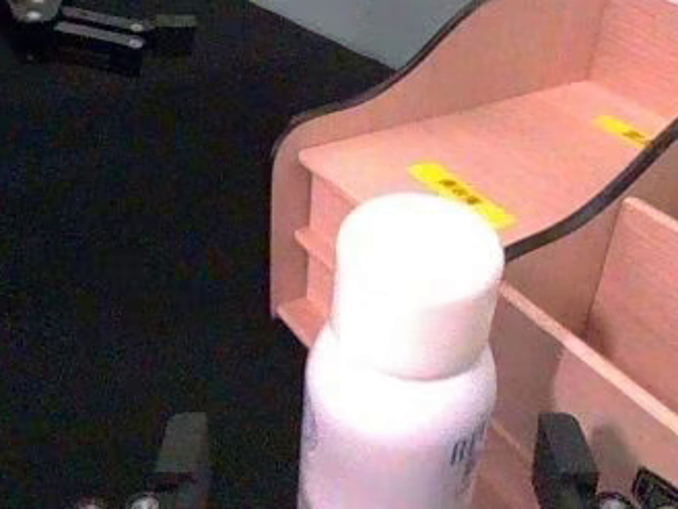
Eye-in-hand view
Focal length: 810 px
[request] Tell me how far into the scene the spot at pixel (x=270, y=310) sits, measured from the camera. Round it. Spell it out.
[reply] thirty-six centimetres
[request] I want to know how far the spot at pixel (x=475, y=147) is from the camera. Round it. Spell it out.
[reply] thirty-four centimetres
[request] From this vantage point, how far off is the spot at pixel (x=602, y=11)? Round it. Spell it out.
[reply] thirty-eight centimetres
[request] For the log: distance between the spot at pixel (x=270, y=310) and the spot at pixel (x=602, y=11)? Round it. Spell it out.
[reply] twenty-one centimetres
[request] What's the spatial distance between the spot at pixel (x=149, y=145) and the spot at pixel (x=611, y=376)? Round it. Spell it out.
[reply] thirty-five centimetres
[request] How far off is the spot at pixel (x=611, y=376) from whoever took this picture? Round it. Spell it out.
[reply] twenty-two centimetres
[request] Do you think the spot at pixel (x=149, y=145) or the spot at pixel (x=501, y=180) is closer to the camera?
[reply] the spot at pixel (x=501, y=180)
